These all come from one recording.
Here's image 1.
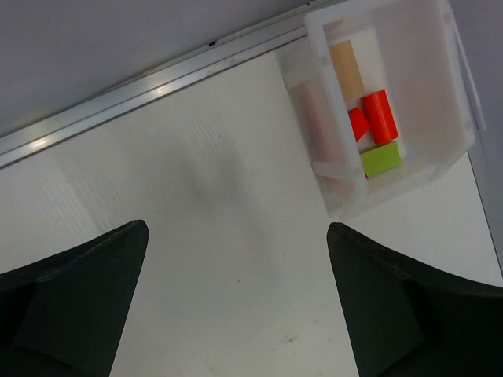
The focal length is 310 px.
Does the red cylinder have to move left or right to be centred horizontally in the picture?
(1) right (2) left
(2)
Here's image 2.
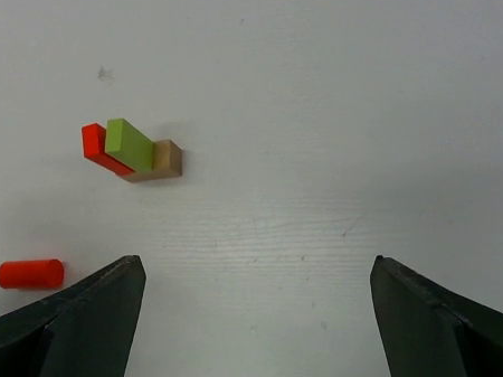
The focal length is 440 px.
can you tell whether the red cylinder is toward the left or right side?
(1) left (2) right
(1)
